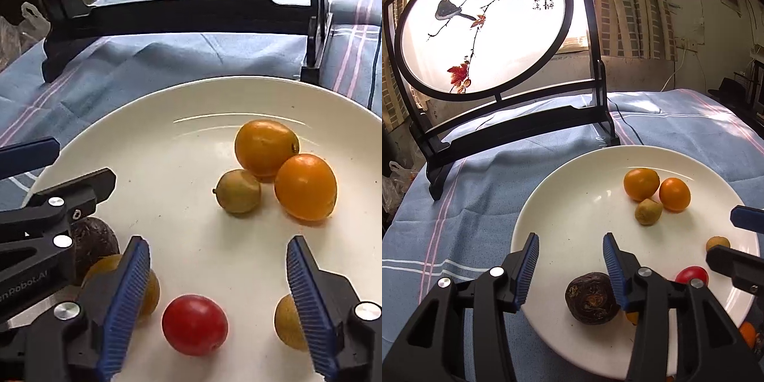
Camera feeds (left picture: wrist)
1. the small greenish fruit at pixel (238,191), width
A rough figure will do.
About 1 inch
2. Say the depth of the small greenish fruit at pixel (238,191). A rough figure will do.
About 8 inches
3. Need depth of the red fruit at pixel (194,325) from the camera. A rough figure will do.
About 6 inches
